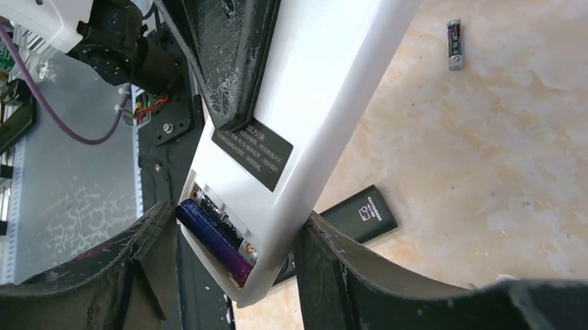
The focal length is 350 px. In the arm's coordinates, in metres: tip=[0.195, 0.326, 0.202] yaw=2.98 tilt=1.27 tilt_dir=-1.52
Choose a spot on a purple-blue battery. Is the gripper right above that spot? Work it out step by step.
Purple-blue battery: at (192, 217)
Spot straight below the gripper: (232, 209)
Gap right in the image ~ -0.008 m
Gap up in the image ~ -0.004 m
Image right, in the arm's axes = (cos(yaw), sin(yaw)) = (cos(2.98), sin(2.98)) = (-0.987, 0.161)
Image up, in the arm's axes = (-sin(yaw), cos(yaw)) = (-0.161, -0.987)
Move = gap right * image right + gap up * image up = -0.008 * (-0.987, 0.161) + (-0.004) * (-0.161, -0.987) = (0.009, 0.003) m
Goal = tip + move = (0.195, 0.326) + (0.009, 0.003) = (0.204, 0.329) m
Distance to move = sqrt(0.009**2 + 0.003**2) = 0.009 m
Lined up (within 0.02 m)? 0.009 < 0.02, so yes
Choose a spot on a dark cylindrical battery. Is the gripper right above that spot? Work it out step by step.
Dark cylindrical battery: at (454, 24)
Spot straight below the gripper: (232, 209)
Gap right in the image ~ 0.101 m
Gap up in the image ~ 0.172 m
Image right, in the arm's axes = (cos(yaw), sin(yaw)) = (cos(2.98), sin(2.98)) = (-0.987, 0.161)
Image up, in the arm's axes = (-sin(yaw), cos(yaw)) = (-0.161, -0.987)
Move = gap right * image right + gap up * image up = 0.101 * (-0.987, 0.161) + 0.172 * (-0.161, -0.987) = (-0.127, -0.154) m
Goal = tip + move = (0.195, 0.326) + (-0.127, -0.154) = (0.068, 0.172) m
Distance to move = sqrt((-0.127)**2 + (-0.154)**2) = 0.200 m
Lined up (within 0.02 m)? 0.200 >= 0.02, so no
